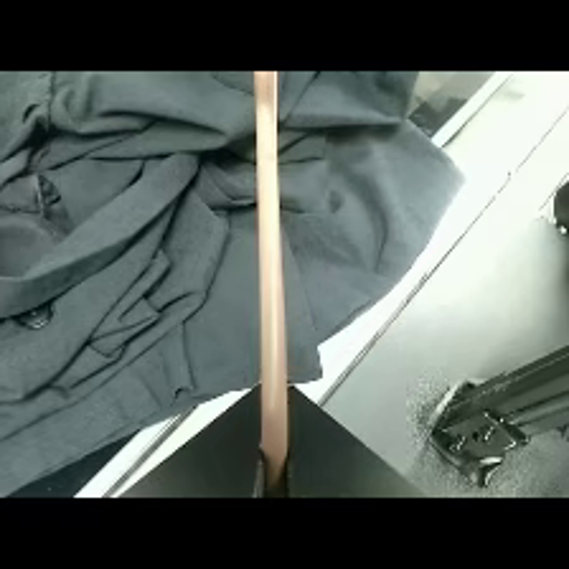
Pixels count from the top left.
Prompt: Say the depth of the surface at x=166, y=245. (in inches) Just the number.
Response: 17.0

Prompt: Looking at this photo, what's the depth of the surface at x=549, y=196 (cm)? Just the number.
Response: 58.4

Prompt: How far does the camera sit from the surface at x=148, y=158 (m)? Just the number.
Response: 0.450

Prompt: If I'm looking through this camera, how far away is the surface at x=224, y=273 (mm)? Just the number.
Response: 431

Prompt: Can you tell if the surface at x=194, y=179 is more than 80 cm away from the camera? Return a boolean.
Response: False

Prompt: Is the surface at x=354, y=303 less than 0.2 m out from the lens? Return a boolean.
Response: False

